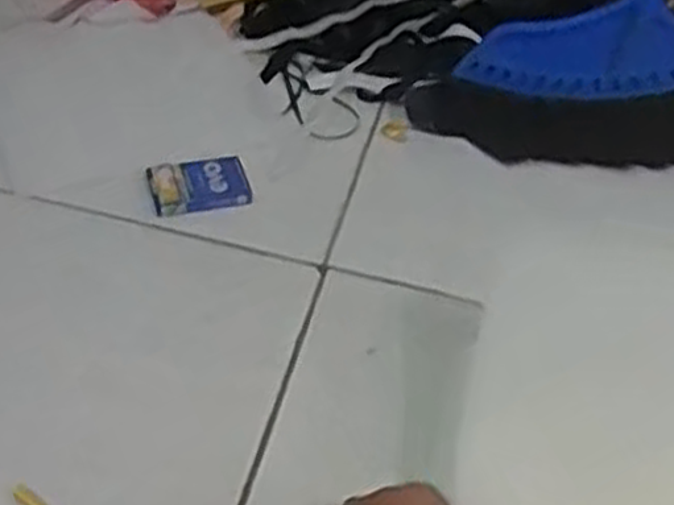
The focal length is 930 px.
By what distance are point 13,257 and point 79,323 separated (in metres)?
0.108

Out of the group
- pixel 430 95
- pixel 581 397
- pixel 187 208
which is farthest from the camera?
pixel 430 95

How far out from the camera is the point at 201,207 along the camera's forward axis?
87.1 centimetres

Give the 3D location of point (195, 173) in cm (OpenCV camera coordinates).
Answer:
(-13.7, -7.6, 89.2)

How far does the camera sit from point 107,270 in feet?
2.700

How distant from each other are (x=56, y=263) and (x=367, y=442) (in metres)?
0.330

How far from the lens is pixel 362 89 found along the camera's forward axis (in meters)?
1.032

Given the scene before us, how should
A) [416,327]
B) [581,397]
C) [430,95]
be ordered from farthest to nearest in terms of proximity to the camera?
1. [430,95]
2. [416,327]
3. [581,397]

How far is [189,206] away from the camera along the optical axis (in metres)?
0.868

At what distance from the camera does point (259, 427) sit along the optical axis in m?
0.706

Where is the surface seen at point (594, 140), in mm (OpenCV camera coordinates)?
(255, -115, 984)

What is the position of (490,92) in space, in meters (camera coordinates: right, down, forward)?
(0.154, -0.165, 0.980)

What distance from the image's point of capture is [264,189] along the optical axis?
0.896 metres

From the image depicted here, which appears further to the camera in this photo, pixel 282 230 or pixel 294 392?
pixel 282 230

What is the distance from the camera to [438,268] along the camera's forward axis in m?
0.825

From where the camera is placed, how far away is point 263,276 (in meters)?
0.822

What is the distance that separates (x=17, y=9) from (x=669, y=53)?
77.2 centimetres

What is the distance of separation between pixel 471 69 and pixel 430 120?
0.066m

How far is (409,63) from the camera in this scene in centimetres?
106.6

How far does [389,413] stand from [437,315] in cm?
10.6

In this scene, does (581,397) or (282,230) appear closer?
(581,397)

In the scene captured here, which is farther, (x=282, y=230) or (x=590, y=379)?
(x=282, y=230)

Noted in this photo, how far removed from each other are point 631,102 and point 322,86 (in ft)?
1.028
